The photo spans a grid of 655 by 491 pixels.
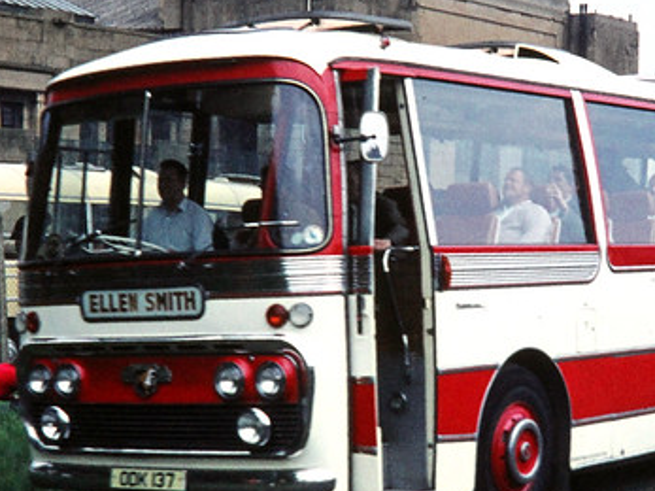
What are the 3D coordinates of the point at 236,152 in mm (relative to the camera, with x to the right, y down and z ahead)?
(-481, -498, 8689)

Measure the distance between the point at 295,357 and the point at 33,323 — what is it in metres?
1.79

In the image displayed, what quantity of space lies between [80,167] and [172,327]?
127 centimetres

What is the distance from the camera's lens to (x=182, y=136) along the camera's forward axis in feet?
29.1

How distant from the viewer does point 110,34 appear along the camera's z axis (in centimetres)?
4517

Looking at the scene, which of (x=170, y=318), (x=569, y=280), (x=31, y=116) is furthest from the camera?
(x=31, y=116)

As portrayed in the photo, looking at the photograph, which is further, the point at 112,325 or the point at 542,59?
the point at 542,59

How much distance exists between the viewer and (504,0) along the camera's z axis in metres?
65.8

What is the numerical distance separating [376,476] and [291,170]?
5.40 ft

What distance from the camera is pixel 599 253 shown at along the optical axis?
1057cm

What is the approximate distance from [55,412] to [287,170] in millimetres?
1899

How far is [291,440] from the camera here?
820cm

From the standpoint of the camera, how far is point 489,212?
9612 millimetres

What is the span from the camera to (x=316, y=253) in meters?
8.32

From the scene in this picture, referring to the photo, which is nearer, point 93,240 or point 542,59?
point 93,240

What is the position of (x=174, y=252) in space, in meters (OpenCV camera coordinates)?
(-0.81, 0.04, 8.62)

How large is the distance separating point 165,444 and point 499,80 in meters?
3.11

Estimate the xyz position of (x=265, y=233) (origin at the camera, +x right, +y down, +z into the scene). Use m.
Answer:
(-0.32, -0.06, 8.37)

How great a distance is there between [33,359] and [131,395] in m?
0.77

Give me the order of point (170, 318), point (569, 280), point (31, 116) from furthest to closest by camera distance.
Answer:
point (31, 116)
point (569, 280)
point (170, 318)

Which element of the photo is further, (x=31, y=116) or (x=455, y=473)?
(x=31, y=116)

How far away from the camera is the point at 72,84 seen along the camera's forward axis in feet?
30.4

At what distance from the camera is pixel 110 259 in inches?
346
